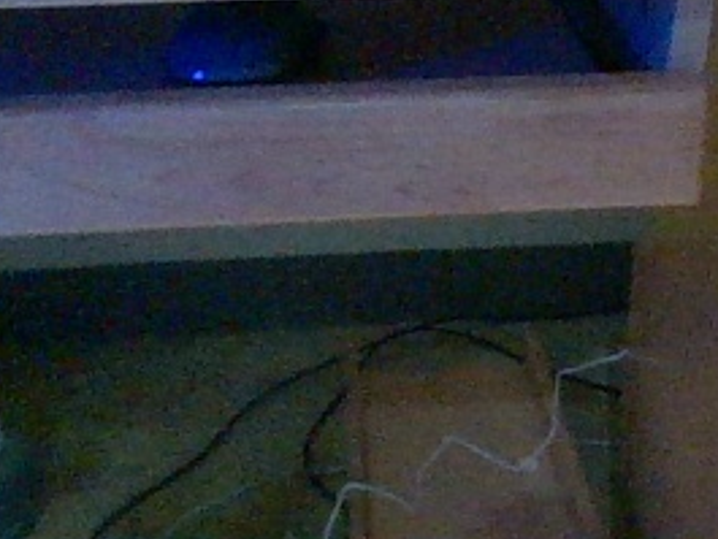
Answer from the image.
Depth-wise, which is further back, the spot at x=63, y=161 or the low wooden trolley at x=467, y=529?

the low wooden trolley at x=467, y=529

Depth-wise, which is further back, the spot at x=6, y=125 or the spot at x=63, y=532?

the spot at x=63, y=532

From the spot at x=567, y=169, how far is the low wooden trolley at x=467, y=529 in centimetres? Roughly is fine.

roughly 73 cm

